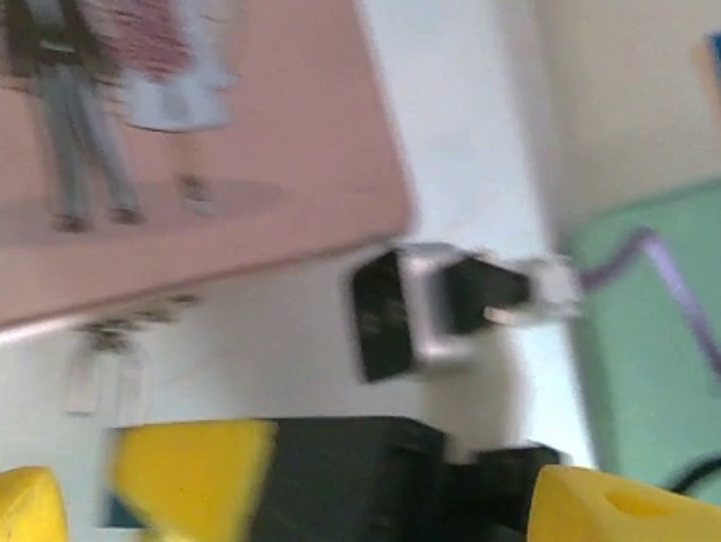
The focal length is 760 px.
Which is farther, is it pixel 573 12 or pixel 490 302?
pixel 573 12

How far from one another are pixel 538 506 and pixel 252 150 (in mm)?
143

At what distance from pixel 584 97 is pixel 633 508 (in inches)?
28.87

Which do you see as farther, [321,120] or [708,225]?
[708,225]

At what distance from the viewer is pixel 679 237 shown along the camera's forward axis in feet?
1.915

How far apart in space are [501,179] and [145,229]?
43.1 cm

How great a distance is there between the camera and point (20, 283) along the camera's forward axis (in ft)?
0.479

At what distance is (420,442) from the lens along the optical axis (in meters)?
0.212

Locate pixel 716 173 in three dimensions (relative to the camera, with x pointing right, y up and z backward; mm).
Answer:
(310, 87, -692)

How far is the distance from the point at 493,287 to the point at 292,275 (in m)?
0.136

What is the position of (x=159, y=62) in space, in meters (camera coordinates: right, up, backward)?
(-0.052, 0.054, -0.190)

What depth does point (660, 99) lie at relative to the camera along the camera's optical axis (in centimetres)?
72.4

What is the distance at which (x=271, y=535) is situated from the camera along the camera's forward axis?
181 mm

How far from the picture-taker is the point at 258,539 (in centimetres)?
18.0

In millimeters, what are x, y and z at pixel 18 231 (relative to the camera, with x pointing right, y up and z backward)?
(-69, 8, -148)

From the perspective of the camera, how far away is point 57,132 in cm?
16.0

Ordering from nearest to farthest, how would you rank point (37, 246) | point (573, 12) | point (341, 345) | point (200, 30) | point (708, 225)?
1. point (37, 246)
2. point (200, 30)
3. point (341, 345)
4. point (708, 225)
5. point (573, 12)

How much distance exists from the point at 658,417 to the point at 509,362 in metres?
0.396

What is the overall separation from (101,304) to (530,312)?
0.132 metres

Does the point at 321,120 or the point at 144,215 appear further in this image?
the point at 321,120

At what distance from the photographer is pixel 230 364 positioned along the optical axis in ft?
1.008

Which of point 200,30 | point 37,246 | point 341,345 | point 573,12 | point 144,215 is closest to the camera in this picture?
point 37,246

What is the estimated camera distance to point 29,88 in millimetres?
156
